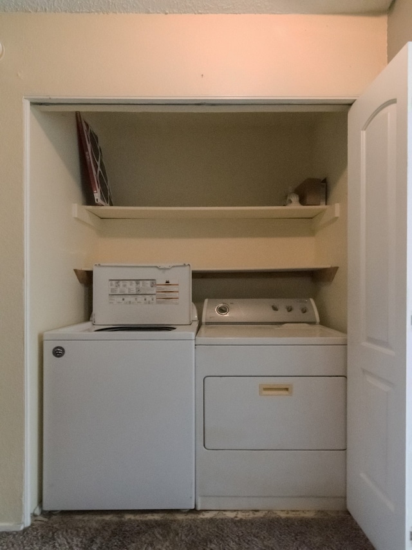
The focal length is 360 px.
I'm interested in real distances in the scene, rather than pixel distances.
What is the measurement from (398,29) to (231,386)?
5.32 ft

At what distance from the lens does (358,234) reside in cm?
146

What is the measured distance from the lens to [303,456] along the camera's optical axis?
159cm

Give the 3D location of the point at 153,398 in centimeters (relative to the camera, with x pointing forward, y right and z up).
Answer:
(157, -23, -54)

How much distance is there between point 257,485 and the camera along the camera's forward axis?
1589 mm

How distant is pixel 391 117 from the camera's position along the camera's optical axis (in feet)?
4.02

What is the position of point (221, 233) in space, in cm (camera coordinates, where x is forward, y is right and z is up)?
(244, 11, 28)

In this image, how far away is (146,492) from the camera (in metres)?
1.57

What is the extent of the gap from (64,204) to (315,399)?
1555mm

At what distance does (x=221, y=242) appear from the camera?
2441mm

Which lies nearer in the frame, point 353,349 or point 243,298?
point 353,349

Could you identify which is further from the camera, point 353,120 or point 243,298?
point 243,298

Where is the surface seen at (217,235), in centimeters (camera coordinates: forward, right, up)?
(244, 8, 27)

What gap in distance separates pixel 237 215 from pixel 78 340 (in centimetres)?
126

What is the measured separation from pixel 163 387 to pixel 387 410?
878 millimetres

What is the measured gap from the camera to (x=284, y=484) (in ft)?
5.21

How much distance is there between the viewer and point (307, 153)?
249 centimetres

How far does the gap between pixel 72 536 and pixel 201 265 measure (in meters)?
1.56

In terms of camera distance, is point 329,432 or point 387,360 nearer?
point 387,360

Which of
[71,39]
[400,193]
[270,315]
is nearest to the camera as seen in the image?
[400,193]

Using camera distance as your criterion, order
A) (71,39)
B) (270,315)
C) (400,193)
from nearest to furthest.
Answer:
(400,193)
(71,39)
(270,315)

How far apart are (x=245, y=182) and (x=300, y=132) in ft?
1.66

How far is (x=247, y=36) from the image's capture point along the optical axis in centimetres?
151
